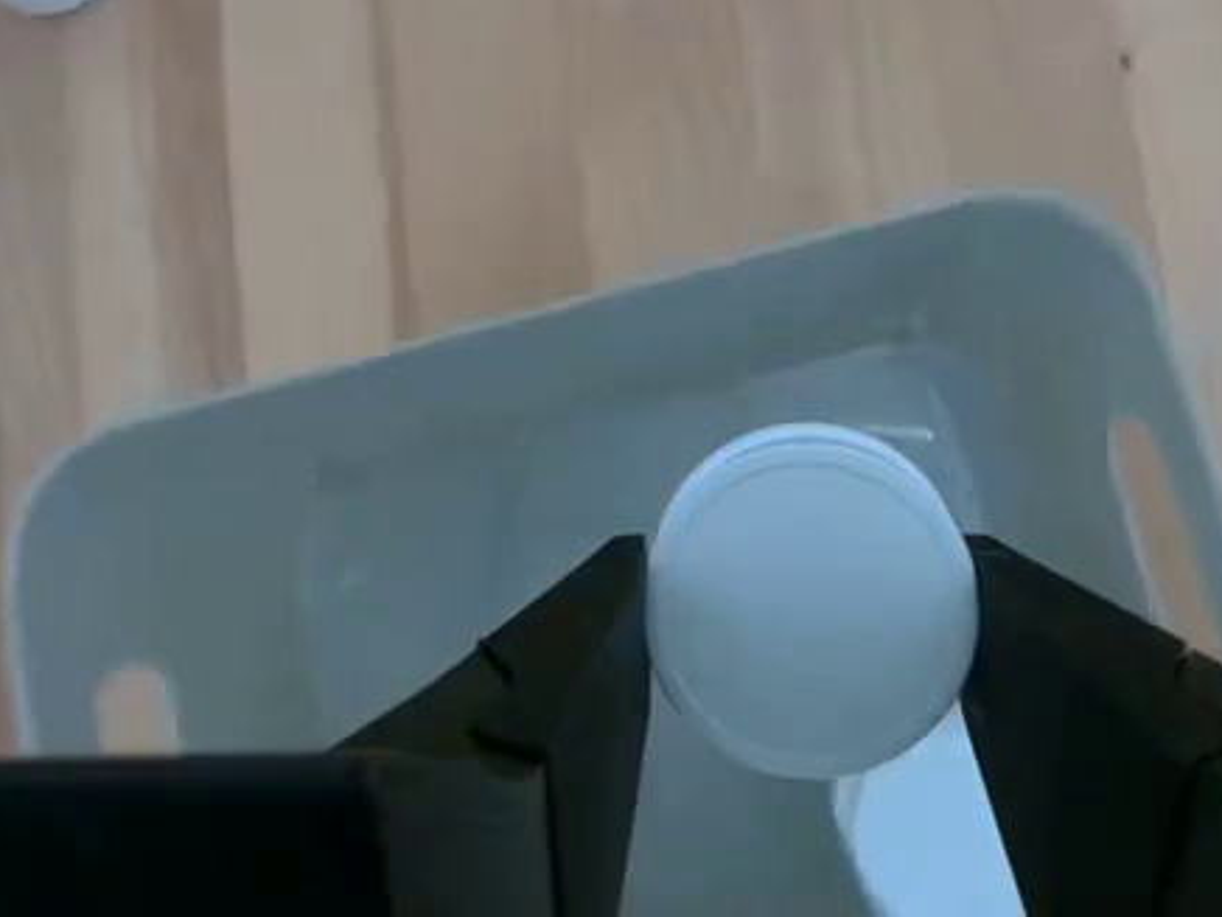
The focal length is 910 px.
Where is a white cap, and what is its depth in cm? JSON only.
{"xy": [811, 593], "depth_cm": 9.4}
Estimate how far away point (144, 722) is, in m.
0.227
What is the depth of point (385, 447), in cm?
21.0
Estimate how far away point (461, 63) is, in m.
0.243
